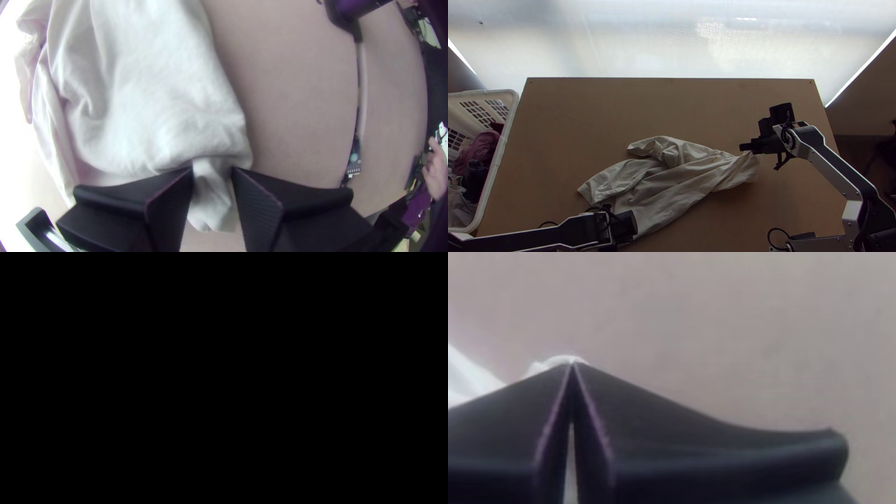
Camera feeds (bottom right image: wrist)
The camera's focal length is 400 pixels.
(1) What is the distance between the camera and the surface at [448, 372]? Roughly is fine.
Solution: approximately 6 inches
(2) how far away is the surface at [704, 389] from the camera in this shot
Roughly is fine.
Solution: approximately 7 inches
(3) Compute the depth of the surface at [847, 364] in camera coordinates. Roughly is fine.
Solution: approximately 7 inches
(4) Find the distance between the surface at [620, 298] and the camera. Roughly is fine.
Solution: approximately 7 inches
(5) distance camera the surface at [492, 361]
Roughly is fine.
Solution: approximately 6 inches
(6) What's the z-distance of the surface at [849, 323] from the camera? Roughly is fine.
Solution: approximately 7 inches
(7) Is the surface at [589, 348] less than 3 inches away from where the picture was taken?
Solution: no
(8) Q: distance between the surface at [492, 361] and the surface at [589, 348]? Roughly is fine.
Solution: approximately 2 inches
